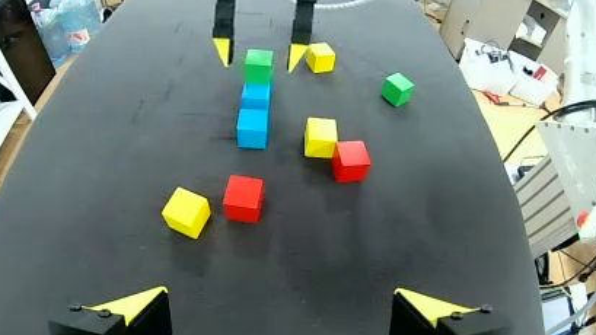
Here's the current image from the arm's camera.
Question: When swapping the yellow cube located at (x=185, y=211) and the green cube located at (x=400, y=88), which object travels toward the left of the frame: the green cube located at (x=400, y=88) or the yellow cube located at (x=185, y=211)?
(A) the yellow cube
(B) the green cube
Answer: B

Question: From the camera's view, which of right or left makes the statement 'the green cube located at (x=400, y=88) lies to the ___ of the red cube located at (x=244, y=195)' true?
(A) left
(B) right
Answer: B

